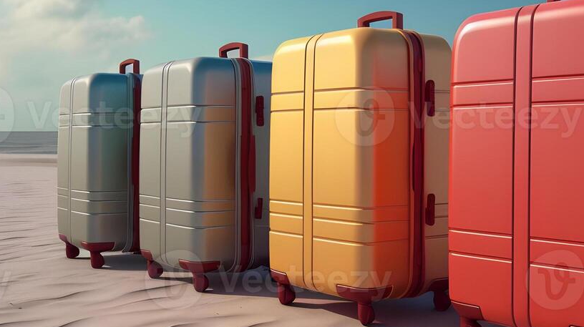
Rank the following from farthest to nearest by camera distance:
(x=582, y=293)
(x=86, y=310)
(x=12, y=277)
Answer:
(x=12, y=277) → (x=86, y=310) → (x=582, y=293)

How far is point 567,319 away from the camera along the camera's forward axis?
3.37 metres

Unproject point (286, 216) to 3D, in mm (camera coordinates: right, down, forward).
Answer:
(-35, 408, 4939)

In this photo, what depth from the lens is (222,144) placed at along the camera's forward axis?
219 inches

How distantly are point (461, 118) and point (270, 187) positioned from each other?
1839 millimetres

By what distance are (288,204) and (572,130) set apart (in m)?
2.28

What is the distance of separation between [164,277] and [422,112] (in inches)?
123

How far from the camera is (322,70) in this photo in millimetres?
4565

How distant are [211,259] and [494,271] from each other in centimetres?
266

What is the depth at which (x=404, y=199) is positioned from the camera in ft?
14.6

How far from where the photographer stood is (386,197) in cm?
439

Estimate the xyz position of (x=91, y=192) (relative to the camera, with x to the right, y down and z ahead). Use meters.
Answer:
(-2.07, 0.29, 6.67)

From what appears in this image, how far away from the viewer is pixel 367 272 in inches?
173

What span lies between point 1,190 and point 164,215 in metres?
10.7

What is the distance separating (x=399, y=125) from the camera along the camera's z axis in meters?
4.41

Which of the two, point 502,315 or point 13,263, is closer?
point 502,315

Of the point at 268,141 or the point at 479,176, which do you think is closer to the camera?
the point at 479,176

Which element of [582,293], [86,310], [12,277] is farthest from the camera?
[12,277]

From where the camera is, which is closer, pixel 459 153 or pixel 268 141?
pixel 459 153

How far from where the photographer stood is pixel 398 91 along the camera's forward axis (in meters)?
4.40

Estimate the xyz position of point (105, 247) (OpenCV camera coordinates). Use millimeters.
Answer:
(-1908, 863, 6654)

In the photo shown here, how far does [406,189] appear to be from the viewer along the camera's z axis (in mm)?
4451

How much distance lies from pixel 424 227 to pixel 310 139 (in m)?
1.04
